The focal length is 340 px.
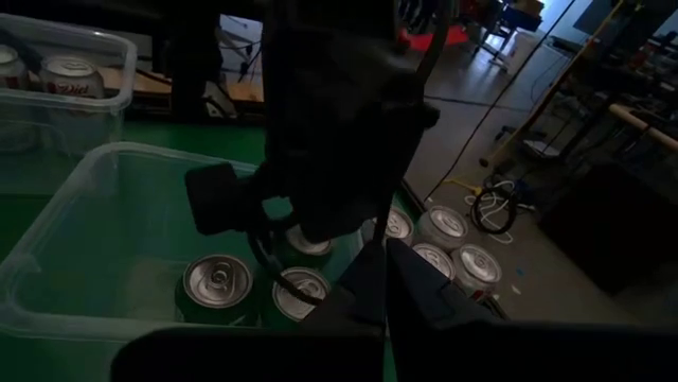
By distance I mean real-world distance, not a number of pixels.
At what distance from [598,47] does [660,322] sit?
186.1 cm

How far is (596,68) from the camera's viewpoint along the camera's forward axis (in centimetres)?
250.9

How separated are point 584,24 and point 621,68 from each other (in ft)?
1.695

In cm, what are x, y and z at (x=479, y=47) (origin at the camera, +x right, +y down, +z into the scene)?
(209.9, -221.1, 522.4)

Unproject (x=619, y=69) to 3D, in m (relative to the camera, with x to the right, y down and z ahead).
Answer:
(2.028, -0.899, 2.495)

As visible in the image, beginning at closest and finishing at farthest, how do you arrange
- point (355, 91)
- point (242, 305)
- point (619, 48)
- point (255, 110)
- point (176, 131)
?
1. point (355, 91)
2. point (242, 305)
3. point (176, 131)
4. point (255, 110)
5. point (619, 48)

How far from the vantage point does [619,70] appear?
2499 millimetres

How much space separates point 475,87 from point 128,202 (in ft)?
14.567

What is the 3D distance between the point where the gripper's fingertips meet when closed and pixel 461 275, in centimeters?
32.2

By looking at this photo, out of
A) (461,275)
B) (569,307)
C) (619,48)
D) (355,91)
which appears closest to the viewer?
(355,91)

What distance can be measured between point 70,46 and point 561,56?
3746 millimetres

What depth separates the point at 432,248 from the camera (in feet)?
1.311

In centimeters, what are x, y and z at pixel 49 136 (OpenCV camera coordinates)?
(-31.3, -6.1, 36.7)

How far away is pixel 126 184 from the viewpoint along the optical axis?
12.68 inches

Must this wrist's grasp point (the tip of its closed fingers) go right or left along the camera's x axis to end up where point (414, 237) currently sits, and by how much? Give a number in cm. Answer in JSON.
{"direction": "right", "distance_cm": 8.5}

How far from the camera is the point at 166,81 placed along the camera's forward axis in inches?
25.64

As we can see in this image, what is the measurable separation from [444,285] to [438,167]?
254.0 centimetres

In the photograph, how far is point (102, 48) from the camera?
0.456 meters

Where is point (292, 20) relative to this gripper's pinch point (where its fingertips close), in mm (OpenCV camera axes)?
(-36, -109, 72)

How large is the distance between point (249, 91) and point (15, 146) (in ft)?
1.457

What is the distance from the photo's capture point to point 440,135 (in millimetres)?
2920

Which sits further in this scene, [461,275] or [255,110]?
[255,110]

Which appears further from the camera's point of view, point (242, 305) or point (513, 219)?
point (513, 219)

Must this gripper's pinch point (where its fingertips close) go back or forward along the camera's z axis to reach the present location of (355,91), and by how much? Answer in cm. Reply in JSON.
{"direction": "forward", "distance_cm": 5.6}

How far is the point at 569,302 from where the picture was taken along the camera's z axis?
1885mm

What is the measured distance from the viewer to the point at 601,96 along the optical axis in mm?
2713

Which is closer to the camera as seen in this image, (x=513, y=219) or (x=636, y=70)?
(x=513, y=219)
